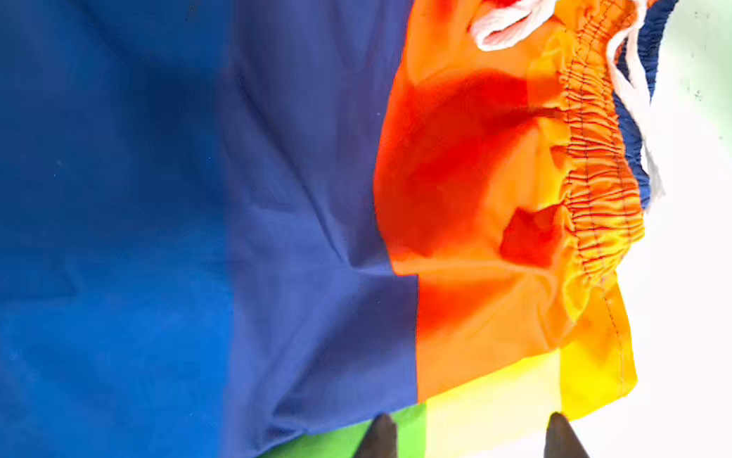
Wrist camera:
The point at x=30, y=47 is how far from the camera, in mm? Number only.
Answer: 126
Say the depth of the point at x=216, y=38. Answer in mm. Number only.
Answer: 128
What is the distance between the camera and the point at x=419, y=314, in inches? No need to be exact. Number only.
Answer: 6
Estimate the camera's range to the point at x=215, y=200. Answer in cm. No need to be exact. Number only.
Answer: 14
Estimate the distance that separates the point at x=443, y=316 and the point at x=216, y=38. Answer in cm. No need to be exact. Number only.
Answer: 10
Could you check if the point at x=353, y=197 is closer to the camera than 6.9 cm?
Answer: No
